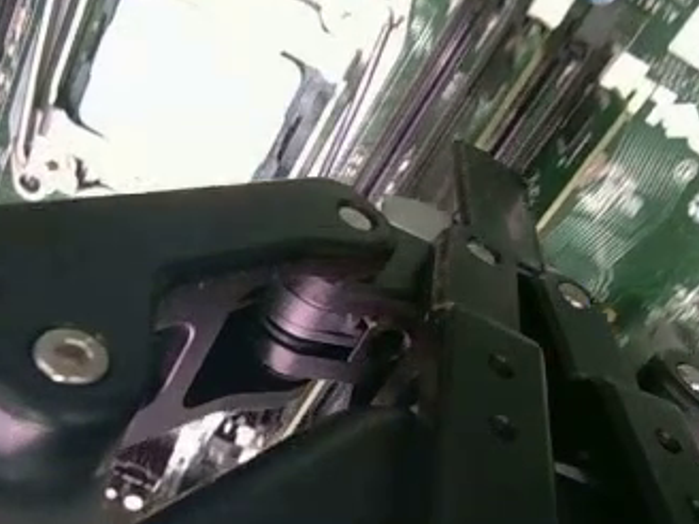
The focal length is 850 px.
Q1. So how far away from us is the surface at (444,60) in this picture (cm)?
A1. 18.8

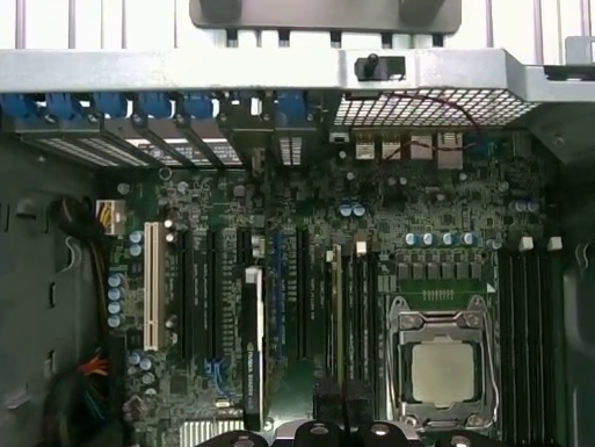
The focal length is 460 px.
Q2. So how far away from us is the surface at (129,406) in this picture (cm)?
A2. 30.8

